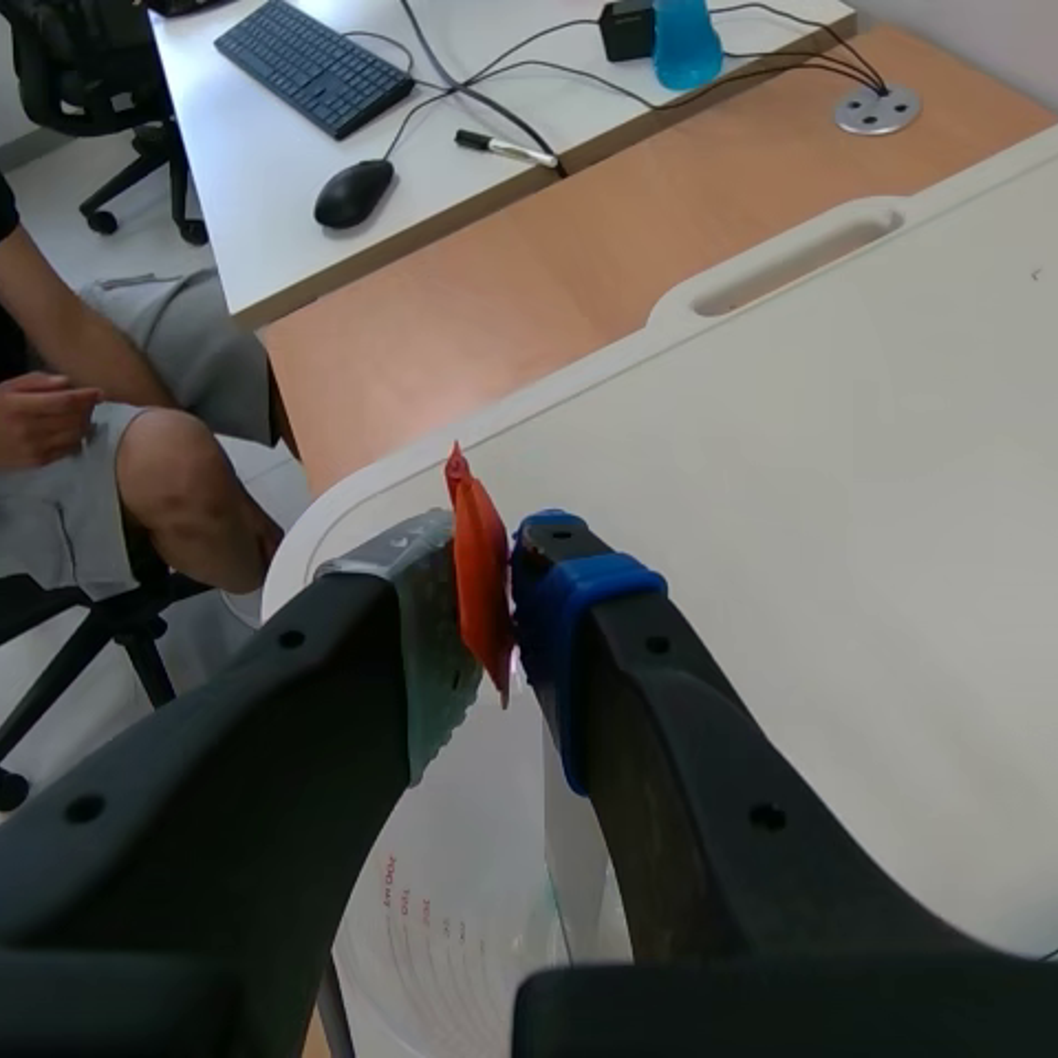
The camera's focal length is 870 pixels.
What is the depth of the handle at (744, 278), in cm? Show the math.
Physical size ≈ 12.4 cm
Endpoints: (653, 323), (904, 202)
Size in the image = √((904 − 653)² + (323 − 202)²) = 279 px
Distance = focal length × physical size / size in the image = 870 × 12.4 / 279 = 38.7 cm
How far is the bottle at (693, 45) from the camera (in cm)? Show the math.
Physical size ≈ 6.1 cm
Endpoints: (655, 45), (719, 45)
Size in the image = 719 − 655 = 64 px
Distance = focal length × physical size / size in the image = 870 × 6.1 / 64 = 82.9 cm
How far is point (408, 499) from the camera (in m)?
0.35
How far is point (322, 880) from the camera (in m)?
0.09
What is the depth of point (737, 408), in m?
0.34
